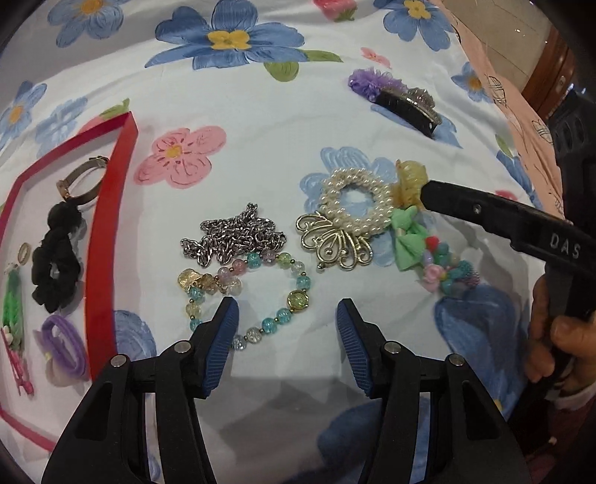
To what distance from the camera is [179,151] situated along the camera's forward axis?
0.548 feet

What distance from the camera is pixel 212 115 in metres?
0.19

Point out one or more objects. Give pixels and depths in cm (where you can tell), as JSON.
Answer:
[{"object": "chain", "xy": [233, 233]}, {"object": "scrunchie", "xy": [54, 266]}, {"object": "tray", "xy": [112, 231], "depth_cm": 12.4}]

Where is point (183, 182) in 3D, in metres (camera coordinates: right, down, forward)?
(-0.077, -0.046, 0.154)

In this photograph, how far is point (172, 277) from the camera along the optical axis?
0.400ft

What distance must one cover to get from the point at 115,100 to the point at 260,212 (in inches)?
10.37

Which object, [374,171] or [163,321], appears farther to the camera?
[374,171]

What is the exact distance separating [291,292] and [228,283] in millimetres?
35

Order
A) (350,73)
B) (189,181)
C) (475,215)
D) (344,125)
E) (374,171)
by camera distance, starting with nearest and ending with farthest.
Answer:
(475,215), (189,181), (374,171), (344,125), (350,73)

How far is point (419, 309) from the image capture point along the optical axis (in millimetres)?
123

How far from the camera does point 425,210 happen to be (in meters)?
0.17

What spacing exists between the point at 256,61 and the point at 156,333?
352 mm

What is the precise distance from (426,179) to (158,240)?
0.20 meters

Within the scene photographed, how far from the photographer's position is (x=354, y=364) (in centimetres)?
8.5

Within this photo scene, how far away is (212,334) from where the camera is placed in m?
0.09

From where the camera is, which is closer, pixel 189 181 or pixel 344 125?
pixel 189 181

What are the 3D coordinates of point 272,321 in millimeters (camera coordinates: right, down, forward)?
(-8, 40, 116)

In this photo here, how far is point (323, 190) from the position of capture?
157 millimetres
